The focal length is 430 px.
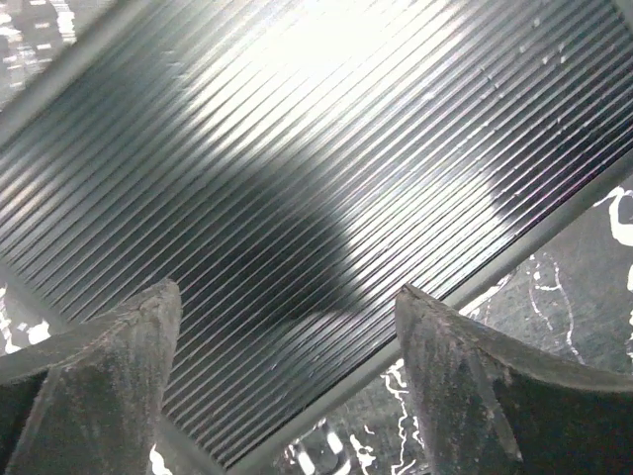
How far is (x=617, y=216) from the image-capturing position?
276mm

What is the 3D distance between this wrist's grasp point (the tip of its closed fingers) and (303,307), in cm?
5.1

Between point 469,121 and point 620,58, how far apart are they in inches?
2.76

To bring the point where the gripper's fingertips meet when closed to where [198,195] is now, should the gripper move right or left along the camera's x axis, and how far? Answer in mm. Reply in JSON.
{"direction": "left", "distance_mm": 41}

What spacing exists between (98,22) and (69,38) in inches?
2.81

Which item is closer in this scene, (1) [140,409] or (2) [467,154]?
(1) [140,409]

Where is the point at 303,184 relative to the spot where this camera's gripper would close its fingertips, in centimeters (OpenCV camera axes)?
(0.5, -4.2, 3.7)

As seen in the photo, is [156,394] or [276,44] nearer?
[156,394]

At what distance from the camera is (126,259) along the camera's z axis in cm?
18.4

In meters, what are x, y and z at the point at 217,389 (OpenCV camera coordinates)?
(-0.048, 0.072, 0.201)

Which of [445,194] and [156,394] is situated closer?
[156,394]

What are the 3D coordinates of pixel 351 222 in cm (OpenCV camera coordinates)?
(1.5, -0.7, 19.2)

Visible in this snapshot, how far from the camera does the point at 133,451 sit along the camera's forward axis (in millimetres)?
105

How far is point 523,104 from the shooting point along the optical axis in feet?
0.622

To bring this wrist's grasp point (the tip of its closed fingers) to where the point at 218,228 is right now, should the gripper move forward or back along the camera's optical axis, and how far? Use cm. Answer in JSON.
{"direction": "forward", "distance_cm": 3.7}

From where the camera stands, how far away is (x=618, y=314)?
0.952 ft

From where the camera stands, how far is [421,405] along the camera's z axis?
12.4cm

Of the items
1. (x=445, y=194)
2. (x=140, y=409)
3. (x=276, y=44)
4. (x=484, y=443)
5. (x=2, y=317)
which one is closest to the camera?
(x=484, y=443)

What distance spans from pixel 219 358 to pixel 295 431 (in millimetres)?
54

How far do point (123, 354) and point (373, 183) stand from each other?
126 millimetres

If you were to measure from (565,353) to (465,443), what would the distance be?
0.242 meters

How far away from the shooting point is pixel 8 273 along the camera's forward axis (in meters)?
0.180

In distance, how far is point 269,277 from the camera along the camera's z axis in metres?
0.193

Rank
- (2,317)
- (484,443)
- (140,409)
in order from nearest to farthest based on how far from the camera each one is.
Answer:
(484,443) < (140,409) < (2,317)

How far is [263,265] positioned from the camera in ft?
0.629

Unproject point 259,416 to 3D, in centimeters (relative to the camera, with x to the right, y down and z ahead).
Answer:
(-2.8, 8.7, 20.6)

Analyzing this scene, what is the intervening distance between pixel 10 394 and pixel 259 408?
0.159 meters
